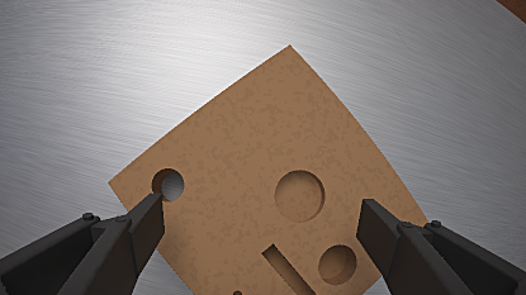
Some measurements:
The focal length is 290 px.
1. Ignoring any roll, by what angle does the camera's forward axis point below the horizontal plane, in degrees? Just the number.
77
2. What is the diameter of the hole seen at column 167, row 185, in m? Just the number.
0.02
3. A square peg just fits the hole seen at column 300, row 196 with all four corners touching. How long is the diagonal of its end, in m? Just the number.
0.03
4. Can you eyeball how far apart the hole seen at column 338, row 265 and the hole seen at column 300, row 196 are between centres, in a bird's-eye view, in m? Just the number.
0.05
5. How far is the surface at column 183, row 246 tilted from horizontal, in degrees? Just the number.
0
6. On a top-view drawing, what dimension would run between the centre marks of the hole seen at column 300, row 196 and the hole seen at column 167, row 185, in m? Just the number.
0.08
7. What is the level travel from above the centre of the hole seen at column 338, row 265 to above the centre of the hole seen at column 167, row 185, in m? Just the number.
0.11
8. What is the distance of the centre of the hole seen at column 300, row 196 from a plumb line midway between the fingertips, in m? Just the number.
0.03
